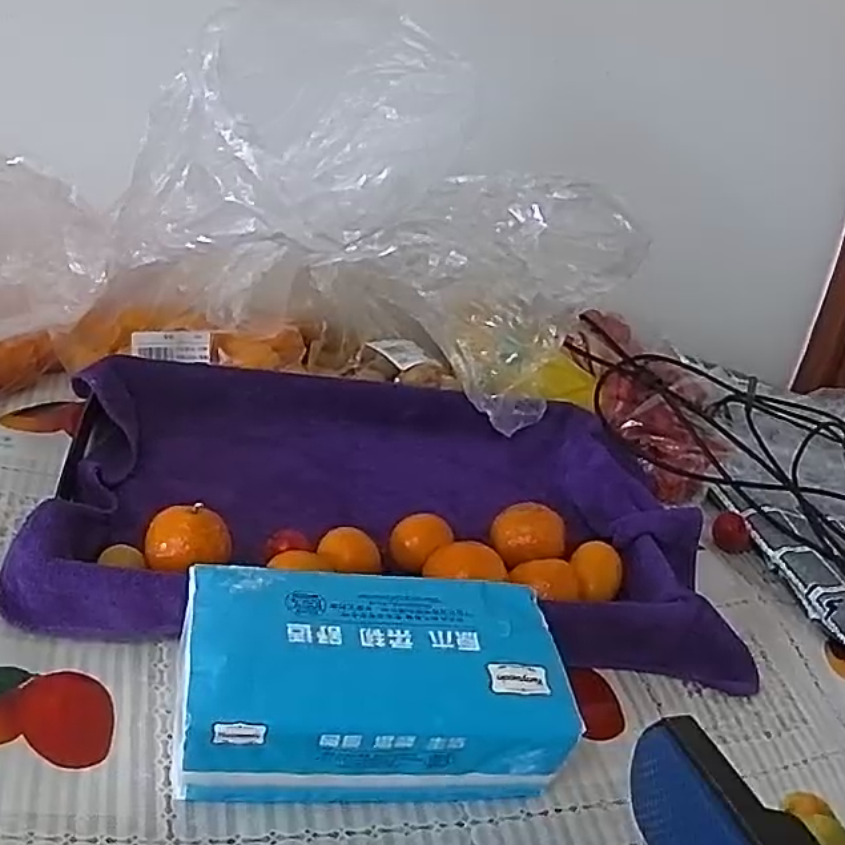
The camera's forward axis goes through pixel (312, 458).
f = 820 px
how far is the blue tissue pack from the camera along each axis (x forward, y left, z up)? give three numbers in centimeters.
(29.5, -0.4, -7.0)
